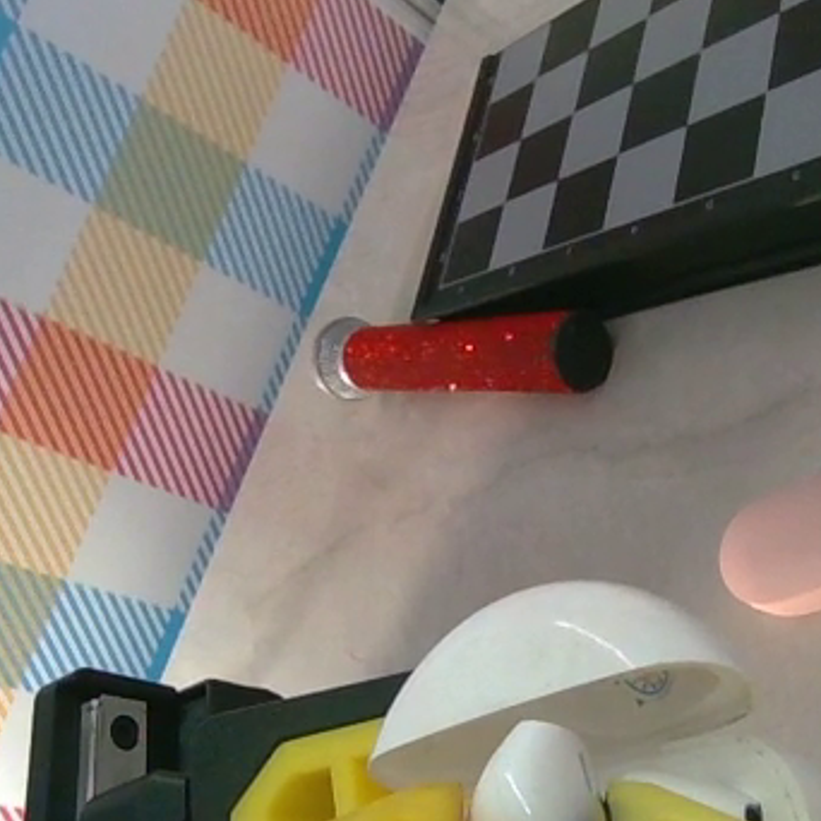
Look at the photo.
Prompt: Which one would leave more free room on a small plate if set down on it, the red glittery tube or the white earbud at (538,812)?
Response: the white earbud

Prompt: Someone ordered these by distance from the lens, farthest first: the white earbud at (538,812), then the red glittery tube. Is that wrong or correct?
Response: wrong

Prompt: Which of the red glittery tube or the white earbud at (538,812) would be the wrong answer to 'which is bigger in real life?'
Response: the white earbud

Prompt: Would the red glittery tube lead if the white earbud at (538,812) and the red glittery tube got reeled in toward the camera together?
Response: no

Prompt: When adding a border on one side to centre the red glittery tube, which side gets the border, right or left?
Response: right

